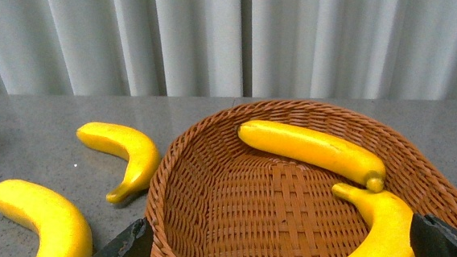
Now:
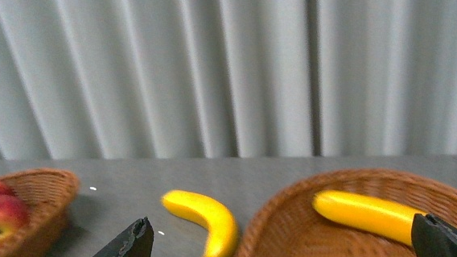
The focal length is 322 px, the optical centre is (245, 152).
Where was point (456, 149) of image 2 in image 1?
[374, 95]
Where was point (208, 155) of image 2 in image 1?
[133, 94]
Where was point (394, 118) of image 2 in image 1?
[321, 60]
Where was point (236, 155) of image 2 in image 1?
[163, 95]
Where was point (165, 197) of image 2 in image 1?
[80, 130]
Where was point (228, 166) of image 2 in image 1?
[154, 103]
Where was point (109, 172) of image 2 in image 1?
[15, 107]
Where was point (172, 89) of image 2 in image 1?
[89, 15]
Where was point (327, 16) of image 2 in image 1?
out of view
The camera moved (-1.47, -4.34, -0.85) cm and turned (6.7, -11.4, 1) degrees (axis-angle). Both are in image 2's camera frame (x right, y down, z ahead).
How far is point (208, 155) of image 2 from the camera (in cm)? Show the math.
Same point in image 1: (133, 94)
Lens distortion: small
With the camera's turn undone = (133, 94) rotated by (-6.7, 11.4, -1) degrees = (201, 135)
Parallax in y = 135 − 155 = -20 px
Pixels from centre = 135 − 152 = -17 px
Depth = (focal length × move down − pixels from centre × move ahead) ÷ parallax = (322 × (-4.34) − (-17) × (-0.85)) ÷ (-20) = (-1397.48 − 14.45) ÷ (-20) = -1411.93 ÷ (-20) = 70.6 cm
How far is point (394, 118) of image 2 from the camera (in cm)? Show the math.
Same point in image 1: (321, 60)
Lens distortion: small
With the camera's turn undone = (321, 60) rotated by (-6.7, 11.4, -1) degrees = (388, 93)
Parallax in y = 93 − 118 = -25 px
Pixels from centre = 93 − 152 = -59 px
Depth = (focal length × move down − pixels from centre × move ahead) ÷ parallax = (322 × (-4.34) − (-59) × (-0.85)) ÷ (-25) = (-1397.48 − 50.15) ÷ (-25) = -1447.63 ÷ (-25) = 57.9 cm
